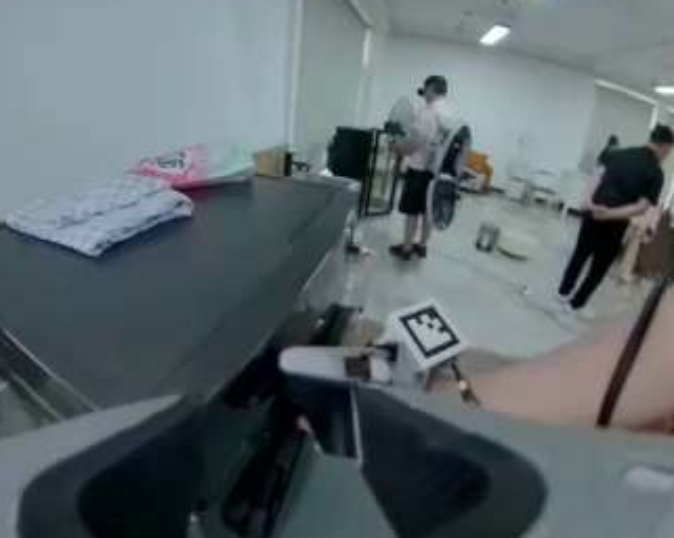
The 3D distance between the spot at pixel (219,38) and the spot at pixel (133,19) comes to 47.6 cm.
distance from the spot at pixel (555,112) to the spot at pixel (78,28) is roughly 648.2 cm
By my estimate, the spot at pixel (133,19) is 63.3 cm from the camera.
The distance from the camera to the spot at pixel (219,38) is 103.9 cm.
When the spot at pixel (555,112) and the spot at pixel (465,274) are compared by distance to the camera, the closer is the spot at pixel (465,274).
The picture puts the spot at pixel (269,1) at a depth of 129.2 cm.
